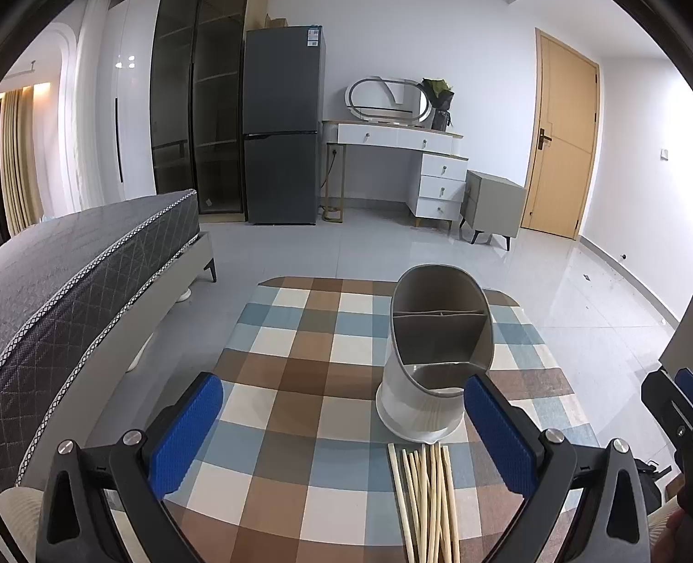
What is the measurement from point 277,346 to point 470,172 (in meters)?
1.967

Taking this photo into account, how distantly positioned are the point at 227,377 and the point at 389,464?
0.249m

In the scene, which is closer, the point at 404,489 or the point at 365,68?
the point at 404,489

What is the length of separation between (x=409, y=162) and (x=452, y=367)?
7.281ft

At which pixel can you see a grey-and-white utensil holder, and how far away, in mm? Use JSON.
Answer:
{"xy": [437, 352], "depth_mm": 289}

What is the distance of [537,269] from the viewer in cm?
157.6

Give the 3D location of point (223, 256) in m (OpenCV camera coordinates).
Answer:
(-0.678, -0.142, 1.458)

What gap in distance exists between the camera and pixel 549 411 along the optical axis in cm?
31.1

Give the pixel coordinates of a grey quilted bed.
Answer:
(68, 279)

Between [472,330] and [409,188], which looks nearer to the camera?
[472,330]

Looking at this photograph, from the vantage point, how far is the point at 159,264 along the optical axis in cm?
80.1

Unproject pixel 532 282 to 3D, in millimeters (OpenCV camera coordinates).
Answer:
(1098, -9, 1413)

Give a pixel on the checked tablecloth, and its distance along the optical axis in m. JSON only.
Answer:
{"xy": [311, 352], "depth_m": 0.417}

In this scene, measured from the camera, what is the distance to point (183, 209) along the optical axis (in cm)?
92.6

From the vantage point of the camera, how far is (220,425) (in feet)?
0.957

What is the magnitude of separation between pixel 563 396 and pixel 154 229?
112.0 centimetres

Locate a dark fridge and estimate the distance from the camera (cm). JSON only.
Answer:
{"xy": [281, 137], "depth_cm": 158.1}

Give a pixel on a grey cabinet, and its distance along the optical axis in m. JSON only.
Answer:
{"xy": [492, 206], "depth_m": 1.654}

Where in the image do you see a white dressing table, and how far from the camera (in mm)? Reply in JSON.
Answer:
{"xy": [440, 166], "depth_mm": 1741}

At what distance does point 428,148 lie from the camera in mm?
1677

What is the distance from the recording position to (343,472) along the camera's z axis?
255 mm

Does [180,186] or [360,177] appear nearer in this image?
[180,186]

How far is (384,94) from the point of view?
6.019ft
